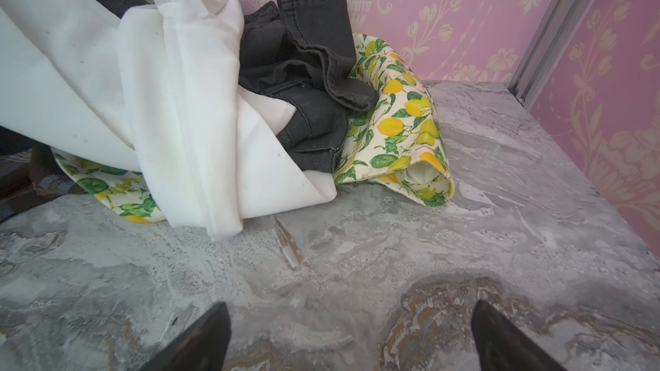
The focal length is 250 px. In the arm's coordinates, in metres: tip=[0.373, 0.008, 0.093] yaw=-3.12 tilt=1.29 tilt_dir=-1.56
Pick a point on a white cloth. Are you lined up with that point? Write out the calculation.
White cloth: at (221, 173)
Going straight down, the gripper lands at: (342, 368)
Offset right in the image ≈ -0.083 m
Offset up in the image ≈ 0.088 m
Image right, in the arm's axes = (cos(yaw), sin(yaw)) = (cos(-3.12), sin(-3.12)) = (-1.000, -0.022)
Image up, in the arm's axes = (-sin(yaw), cos(yaw)) = (0.022, -1.000)
Move = offset right · image right + offset up · image up = -0.083 · (-1.000, -0.022) + 0.088 · (0.022, -1.000) = (0.085, -0.086) m
Goal = tip + move = (0.373, 0.008) + (0.085, -0.086) = (0.458, -0.078) m
Distance to move = √(0.085² + (-0.086)²) = 0.121 m
Lined up (within 0.02 m)? 0.121 ≥ 0.02, so no
